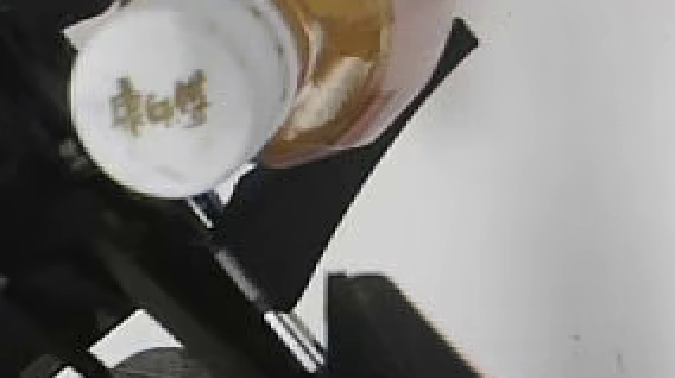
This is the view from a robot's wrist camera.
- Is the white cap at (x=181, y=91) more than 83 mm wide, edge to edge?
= No.
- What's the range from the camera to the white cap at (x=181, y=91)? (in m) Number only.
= 0.160
